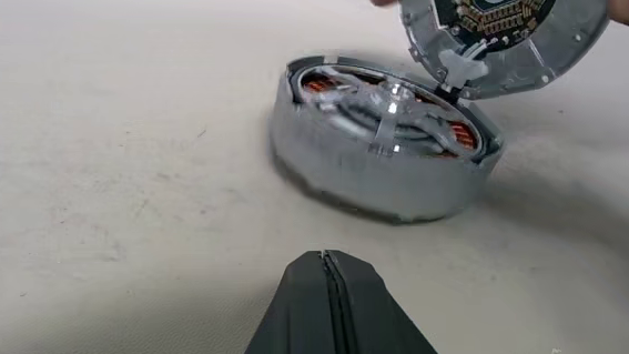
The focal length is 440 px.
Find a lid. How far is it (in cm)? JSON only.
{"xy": [497, 27], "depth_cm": 17.0}
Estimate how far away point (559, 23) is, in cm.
15.7
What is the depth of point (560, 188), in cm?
20.8
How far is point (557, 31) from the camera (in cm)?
15.8
